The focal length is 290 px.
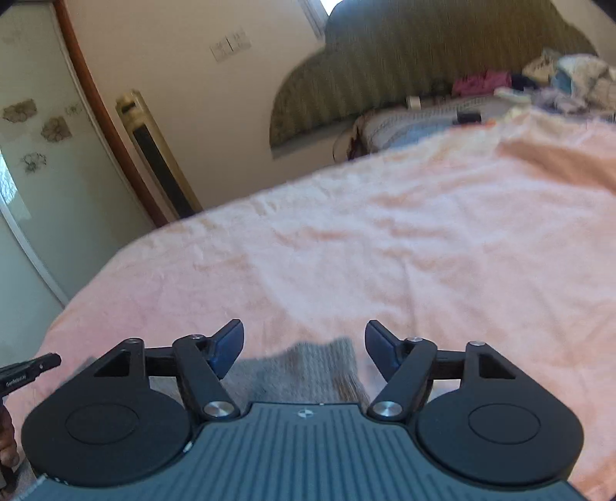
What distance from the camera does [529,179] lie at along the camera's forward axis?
25.9cm

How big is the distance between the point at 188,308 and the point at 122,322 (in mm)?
157

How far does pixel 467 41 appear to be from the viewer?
84.0 cm

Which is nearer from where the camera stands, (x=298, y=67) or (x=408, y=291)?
(x=408, y=291)

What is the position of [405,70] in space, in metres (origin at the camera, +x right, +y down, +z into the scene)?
(0.423, -0.804, 0.975)

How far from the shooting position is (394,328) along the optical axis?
196 millimetres

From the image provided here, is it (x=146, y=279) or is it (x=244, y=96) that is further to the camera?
(x=244, y=96)

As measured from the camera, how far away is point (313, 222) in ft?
1.268

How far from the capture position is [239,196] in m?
1.374

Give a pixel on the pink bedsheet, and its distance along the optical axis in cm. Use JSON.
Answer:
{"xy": [385, 251], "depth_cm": 27.4}

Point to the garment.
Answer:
(308, 370)

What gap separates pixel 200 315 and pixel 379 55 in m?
1.196

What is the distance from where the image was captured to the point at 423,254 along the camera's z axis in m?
0.244

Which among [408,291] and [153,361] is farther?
[408,291]

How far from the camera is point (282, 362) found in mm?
209

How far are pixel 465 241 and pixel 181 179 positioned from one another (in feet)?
3.927

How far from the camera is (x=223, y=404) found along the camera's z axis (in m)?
0.060

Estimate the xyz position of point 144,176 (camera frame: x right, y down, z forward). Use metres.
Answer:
(-0.872, -0.451, 1.334)

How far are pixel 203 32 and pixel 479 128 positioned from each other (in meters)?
1.226
